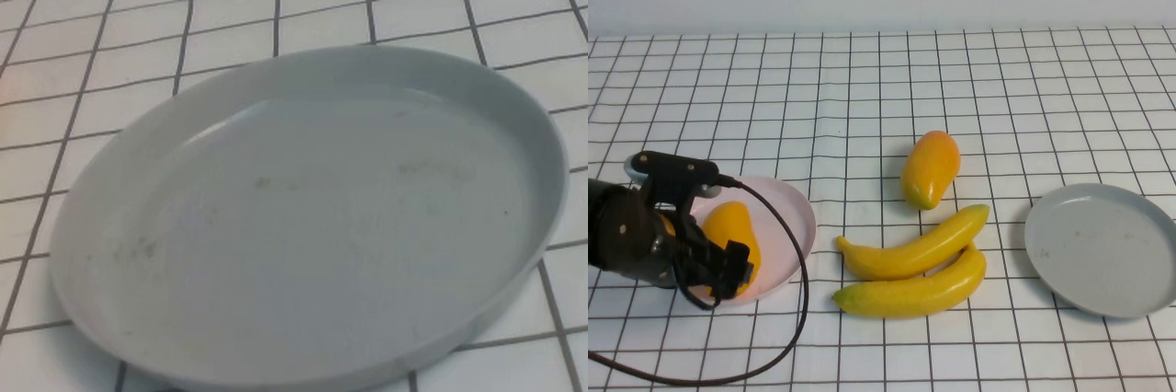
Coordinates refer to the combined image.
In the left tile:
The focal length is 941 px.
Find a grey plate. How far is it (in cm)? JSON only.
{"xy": [307, 223], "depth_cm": 35.8}
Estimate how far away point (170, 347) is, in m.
0.320
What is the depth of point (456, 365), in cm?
29.8
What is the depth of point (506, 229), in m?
0.337
